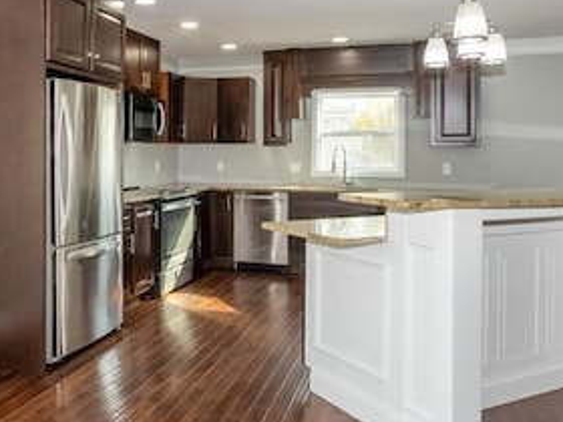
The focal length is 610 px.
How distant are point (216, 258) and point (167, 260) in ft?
3.92

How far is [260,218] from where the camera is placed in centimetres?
657

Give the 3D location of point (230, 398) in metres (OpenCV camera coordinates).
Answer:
(-0.29, 0.99, 3.33)

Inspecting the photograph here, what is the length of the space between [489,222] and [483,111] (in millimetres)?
3677

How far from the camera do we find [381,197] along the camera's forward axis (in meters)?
2.90

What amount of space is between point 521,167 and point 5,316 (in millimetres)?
5088

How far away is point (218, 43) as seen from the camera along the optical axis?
19.8ft

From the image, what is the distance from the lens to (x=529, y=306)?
348cm

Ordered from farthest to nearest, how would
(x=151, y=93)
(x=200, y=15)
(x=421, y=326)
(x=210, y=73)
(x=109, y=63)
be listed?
1. (x=210, y=73)
2. (x=151, y=93)
3. (x=200, y=15)
4. (x=109, y=63)
5. (x=421, y=326)

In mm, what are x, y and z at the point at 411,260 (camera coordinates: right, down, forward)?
(551, 208, 2857)

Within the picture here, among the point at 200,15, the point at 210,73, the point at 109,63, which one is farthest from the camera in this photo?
the point at 210,73

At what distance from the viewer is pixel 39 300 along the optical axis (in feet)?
11.2

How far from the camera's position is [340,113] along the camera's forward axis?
6895 millimetres

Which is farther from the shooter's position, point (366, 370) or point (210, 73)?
point (210, 73)

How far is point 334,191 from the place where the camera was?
6.35 metres

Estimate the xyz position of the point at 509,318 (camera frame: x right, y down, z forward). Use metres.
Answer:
(1.13, 0.53, 3.40)

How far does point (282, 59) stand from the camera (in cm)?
661

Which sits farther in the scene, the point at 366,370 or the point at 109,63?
the point at 109,63

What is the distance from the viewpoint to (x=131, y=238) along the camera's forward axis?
16.2 feet

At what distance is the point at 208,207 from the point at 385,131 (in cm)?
207

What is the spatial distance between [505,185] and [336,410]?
4.02 metres

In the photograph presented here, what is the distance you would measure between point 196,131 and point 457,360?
4.68 m
